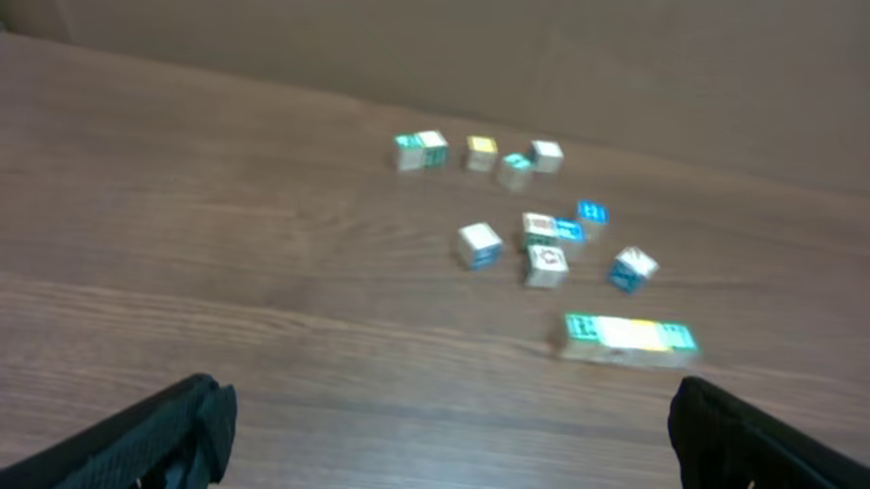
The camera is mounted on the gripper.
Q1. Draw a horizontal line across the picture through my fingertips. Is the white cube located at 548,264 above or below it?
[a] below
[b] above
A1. b

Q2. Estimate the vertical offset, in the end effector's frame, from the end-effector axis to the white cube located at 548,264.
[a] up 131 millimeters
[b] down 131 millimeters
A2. b

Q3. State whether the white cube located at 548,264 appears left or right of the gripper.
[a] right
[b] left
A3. a

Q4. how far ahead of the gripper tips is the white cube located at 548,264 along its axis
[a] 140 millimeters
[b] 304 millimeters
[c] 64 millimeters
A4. b

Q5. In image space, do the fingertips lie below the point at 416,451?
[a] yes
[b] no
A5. b

